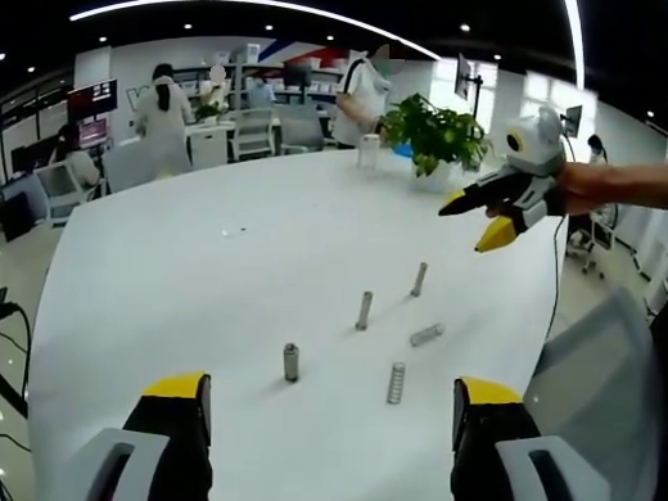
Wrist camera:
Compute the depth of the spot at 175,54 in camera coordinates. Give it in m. The camera is 3.59 m from the spot at 175,54.
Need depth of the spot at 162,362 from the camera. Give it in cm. The depth is 26 cm.
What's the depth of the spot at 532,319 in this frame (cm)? Close to 37 cm.
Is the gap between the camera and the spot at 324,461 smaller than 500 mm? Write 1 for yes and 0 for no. 1
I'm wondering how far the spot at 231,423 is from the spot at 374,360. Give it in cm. That's roughly 18 cm.
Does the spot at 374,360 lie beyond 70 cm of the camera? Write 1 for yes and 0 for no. 0
